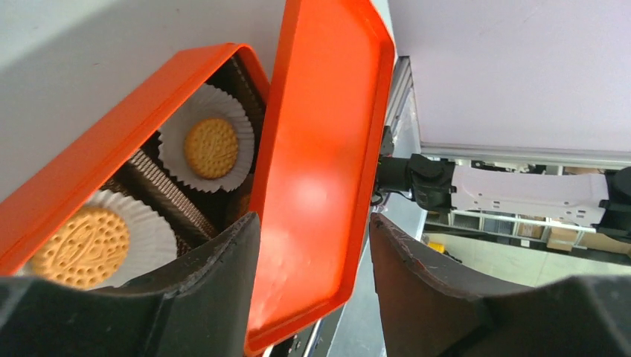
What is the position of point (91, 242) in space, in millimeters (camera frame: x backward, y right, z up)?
(-182, -130, -36)

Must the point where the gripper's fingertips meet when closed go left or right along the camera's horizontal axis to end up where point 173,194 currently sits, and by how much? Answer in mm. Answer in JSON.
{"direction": "left", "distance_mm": 86}

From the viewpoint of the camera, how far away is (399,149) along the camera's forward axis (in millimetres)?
747

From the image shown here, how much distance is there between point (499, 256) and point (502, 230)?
33.9cm

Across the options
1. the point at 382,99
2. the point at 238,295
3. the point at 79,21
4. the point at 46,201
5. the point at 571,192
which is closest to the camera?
the point at 238,295

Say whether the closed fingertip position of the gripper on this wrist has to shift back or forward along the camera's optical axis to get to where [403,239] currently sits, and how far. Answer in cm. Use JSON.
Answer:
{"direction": "back", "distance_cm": 4.5}

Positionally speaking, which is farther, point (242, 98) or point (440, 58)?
point (440, 58)

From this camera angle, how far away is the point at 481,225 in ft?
13.403

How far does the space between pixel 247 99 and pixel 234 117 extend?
0.020 metres

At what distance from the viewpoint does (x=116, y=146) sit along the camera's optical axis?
0.518 feet

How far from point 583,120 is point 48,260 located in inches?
36.60

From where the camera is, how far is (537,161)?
0.816m

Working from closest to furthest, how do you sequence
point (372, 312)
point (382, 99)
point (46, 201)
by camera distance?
point (46, 201)
point (382, 99)
point (372, 312)

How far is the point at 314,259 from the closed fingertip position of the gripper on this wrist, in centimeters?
17.4

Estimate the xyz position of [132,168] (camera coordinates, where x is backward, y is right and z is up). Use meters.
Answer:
(-0.177, -0.103, 0.006)

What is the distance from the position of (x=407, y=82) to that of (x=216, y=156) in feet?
2.029

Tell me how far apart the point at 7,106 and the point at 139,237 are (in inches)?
3.87

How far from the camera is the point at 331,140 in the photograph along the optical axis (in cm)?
30.4

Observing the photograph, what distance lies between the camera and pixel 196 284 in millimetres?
70

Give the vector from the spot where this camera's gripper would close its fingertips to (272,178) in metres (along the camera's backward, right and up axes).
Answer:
(-0.085, -0.031, 0.019)

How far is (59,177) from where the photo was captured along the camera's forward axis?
0.516ft

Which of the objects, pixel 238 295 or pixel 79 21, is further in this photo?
pixel 79 21

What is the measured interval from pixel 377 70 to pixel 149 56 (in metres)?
0.247

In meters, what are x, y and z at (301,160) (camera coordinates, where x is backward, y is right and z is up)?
(-0.266, -0.013, 0.016)

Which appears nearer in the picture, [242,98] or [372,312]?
[242,98]

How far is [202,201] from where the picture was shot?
0.249 meters

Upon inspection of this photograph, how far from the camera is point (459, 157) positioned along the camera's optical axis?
91.3 centimetres
